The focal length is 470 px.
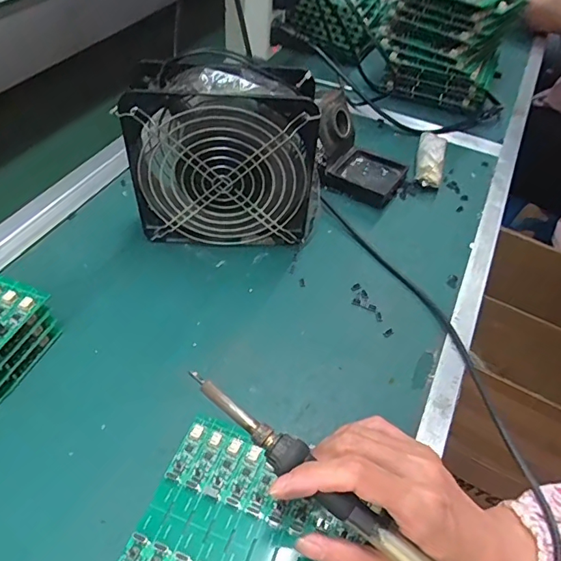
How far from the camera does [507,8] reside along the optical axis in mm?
561

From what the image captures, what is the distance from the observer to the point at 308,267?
1.436 ft

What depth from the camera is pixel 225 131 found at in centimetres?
36.4

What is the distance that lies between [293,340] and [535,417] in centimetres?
51.4

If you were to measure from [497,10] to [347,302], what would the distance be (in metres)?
0.397

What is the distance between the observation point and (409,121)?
612 mm

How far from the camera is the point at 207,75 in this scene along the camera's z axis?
345 mm

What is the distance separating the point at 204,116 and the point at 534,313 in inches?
36.95

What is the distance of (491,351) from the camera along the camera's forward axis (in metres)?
1.169

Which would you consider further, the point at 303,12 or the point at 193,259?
the point at 303,12

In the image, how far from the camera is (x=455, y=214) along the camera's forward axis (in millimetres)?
505

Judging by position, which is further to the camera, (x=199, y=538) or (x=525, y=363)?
(x=525, y=363)

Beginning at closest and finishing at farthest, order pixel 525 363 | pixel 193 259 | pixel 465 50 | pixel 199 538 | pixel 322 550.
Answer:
1. pixel 322 550
2. pixel 199 538
3. pixel 193 259
4. pixel 465 50
5. pixel 525 363

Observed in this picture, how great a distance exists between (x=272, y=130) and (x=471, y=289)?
229mm

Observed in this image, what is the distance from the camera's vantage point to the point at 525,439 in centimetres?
73.9

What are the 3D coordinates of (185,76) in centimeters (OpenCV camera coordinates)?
(-7.4, -16.0, 37.1)

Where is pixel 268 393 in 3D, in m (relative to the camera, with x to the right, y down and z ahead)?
(-0.009, 0.084, 0.354)

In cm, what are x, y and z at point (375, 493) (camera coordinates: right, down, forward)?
(4.9, 11.0, 24.6)

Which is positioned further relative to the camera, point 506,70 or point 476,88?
point 506,70

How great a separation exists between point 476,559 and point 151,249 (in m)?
0.339

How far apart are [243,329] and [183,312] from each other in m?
0.052

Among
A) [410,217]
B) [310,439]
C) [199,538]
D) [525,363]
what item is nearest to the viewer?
[199,538]

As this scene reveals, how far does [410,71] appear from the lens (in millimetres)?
608
